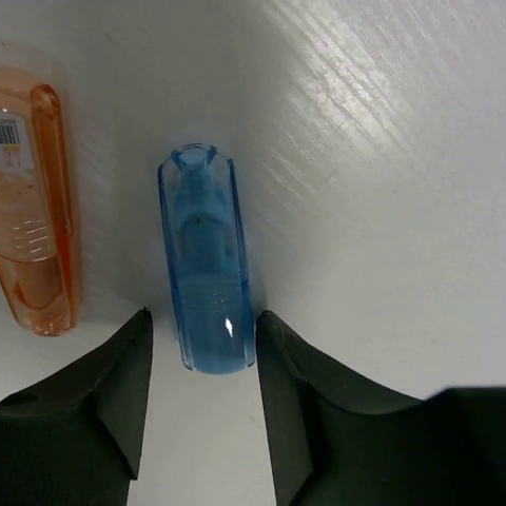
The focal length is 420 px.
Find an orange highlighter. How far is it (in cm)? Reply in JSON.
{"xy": [15, 232], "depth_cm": 11.2}
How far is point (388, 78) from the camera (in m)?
0.100
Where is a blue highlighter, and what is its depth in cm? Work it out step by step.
Location: (205, 264)
Opposite edges: (166, 264), (246, 254)
Apparent size = sqrt((246 - 166)^2 + (264 - 254)^2) = 81 px
Actual size ≈ 2.4 cm
Depth = focal length * actual size / apparent size = 420 * 2.4 / 81 = 12.4 cm
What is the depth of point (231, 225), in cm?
11.6
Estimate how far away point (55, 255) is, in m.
0.119
